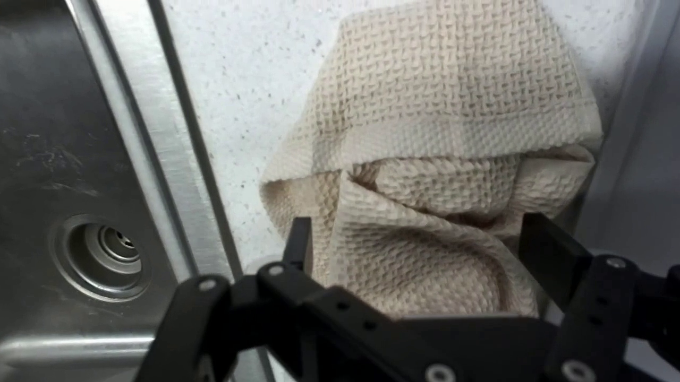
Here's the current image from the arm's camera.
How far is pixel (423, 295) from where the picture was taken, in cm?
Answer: 19.3 cm
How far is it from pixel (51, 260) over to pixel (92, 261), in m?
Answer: 0.040 m
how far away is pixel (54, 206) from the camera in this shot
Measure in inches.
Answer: 16.2 in
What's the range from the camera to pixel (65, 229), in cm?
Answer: 42.8 cm
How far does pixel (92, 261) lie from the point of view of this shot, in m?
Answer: 0.459 m
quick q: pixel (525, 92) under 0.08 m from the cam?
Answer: No
